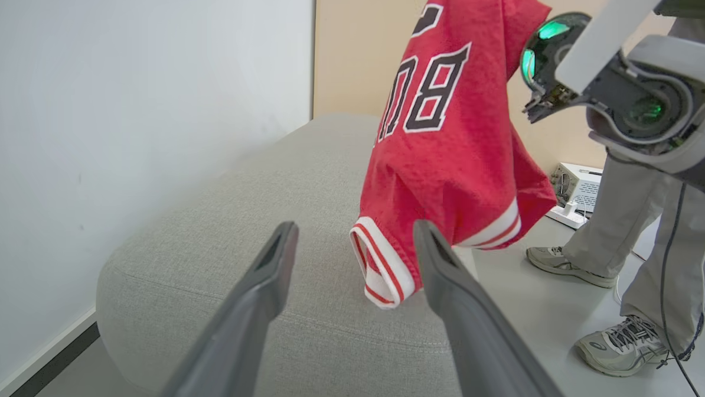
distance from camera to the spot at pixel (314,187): 0.53 m.
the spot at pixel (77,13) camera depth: 0.43 m.
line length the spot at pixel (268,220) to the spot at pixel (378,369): 0.25 m.
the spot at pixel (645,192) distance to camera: 0.65 m.
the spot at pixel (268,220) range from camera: 0.44 m.
